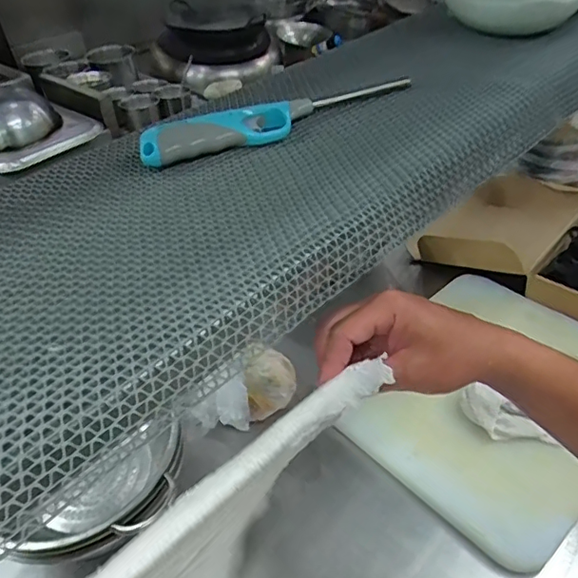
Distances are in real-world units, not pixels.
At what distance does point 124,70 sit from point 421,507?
1900 mm

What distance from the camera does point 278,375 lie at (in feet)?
2.382

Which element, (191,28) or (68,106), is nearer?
(68,106)

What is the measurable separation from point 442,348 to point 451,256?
2.043 feet

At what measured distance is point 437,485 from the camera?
25.40 inches

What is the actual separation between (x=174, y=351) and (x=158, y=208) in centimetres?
28.1

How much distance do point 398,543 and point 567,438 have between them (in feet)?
0.979

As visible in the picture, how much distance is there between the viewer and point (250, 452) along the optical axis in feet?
1.047

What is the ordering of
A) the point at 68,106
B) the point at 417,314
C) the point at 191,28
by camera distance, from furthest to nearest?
the point at 191,28 > the point at 68,106 > the point at 417,314

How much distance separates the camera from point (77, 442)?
1.549 ft

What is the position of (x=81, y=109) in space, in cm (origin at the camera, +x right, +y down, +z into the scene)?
(-64.2, -55.3, 165.8)

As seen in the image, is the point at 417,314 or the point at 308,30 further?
the point at 308,30

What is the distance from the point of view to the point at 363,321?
0.354 metres

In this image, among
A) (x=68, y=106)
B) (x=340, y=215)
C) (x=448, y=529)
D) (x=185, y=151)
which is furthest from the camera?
(x=68, y=106)

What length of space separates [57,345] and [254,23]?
1944 millimetres

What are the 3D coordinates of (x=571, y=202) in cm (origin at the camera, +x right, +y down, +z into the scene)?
(51.0, -15.5, 96.7)

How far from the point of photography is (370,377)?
1.157ft

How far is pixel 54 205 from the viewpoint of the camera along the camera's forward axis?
0.769 meters

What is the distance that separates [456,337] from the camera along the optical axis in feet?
1.160

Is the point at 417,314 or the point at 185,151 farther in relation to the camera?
the point at 185,151

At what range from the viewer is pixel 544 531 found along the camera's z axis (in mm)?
606

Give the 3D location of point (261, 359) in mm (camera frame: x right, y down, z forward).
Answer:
(-37, 96, 731)

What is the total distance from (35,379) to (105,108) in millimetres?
1323
